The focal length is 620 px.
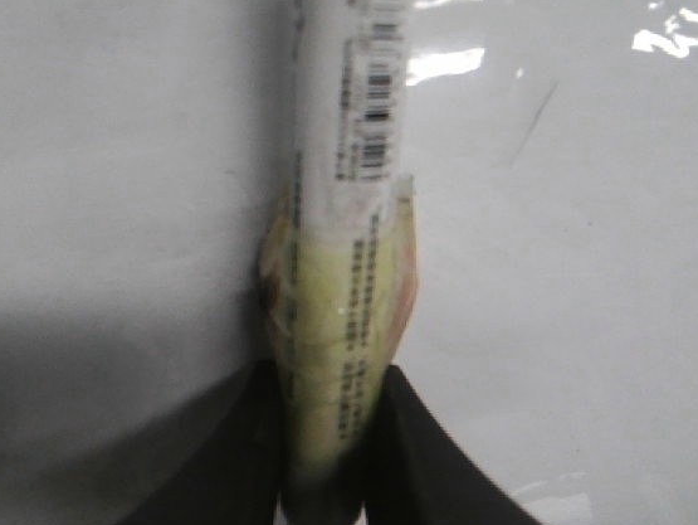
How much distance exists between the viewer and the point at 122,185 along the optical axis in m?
0.11

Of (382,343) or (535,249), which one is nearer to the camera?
(382,343)

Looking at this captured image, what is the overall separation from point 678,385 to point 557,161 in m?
0.07

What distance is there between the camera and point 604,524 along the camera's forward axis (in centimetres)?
16.3

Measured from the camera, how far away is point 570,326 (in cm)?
13.6

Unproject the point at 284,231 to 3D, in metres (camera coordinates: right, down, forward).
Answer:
(-0.010, -0.005, 0.093)

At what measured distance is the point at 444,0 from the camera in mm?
105

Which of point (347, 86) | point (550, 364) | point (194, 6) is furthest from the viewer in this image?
point (550, 364)

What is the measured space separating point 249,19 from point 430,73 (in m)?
0.03

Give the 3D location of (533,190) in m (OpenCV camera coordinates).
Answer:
(0.036, -0.014, 0.122)

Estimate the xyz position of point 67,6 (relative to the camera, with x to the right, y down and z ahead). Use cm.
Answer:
(-4.4, -4.0, 9.5)

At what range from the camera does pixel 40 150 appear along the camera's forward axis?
10.2cm

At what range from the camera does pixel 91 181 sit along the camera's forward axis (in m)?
0.11

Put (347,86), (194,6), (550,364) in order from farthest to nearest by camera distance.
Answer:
1. (550,364)
2. (194,6)
3. (347,86)

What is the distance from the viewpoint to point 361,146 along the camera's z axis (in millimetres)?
79

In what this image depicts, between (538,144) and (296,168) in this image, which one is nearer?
(296,168)

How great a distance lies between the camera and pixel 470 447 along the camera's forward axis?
14.4 centimetres

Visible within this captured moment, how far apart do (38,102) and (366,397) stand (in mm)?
71

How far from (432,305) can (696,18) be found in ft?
0.24

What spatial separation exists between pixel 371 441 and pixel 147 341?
4.7 cm

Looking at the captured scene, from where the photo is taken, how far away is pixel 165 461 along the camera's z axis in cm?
12.6

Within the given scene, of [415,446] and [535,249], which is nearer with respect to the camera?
[415,446]
